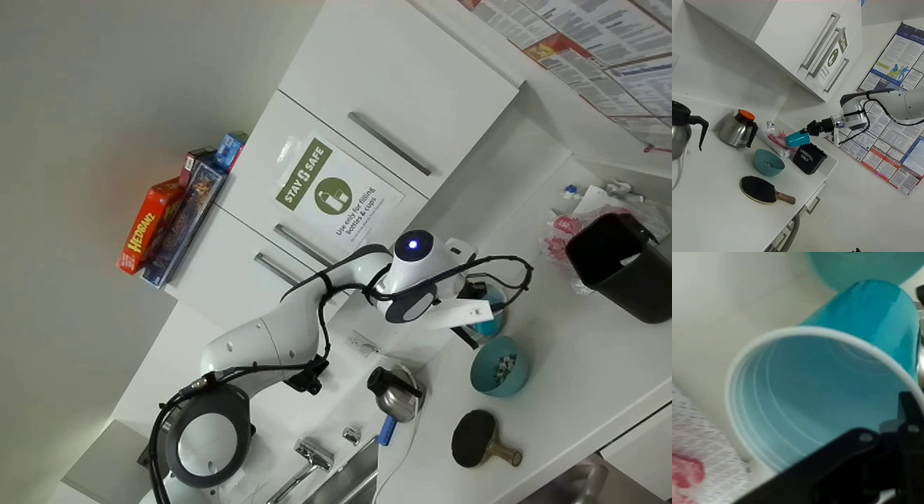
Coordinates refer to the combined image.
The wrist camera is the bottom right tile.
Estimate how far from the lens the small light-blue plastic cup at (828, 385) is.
Maybe 21.3 centimetres.

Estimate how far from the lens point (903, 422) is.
Maybe 12.8 centimetres.

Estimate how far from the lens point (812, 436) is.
Maybe 20.3 centimetres.

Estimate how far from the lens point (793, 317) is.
Maybe 42.9 centimetres.

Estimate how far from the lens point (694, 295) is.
Maybe 35.9 centimetres.

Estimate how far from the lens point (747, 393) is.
Maybe 18.2 centimetres.

